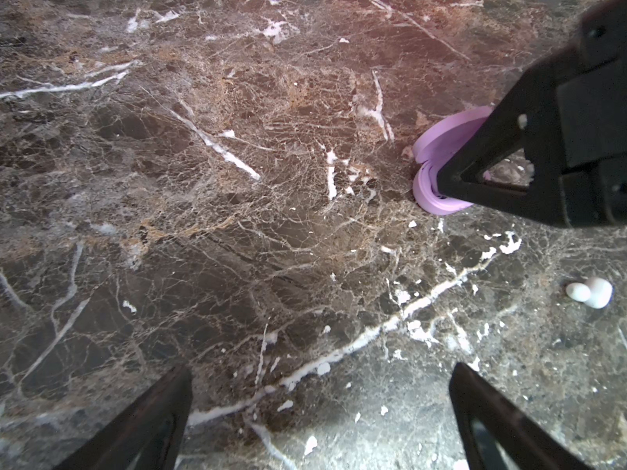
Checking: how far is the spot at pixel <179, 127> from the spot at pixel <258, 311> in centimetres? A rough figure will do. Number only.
14
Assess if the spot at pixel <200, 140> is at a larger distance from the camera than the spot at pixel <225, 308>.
Yes.
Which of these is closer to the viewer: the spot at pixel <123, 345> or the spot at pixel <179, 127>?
spot at pixel <123, 345>
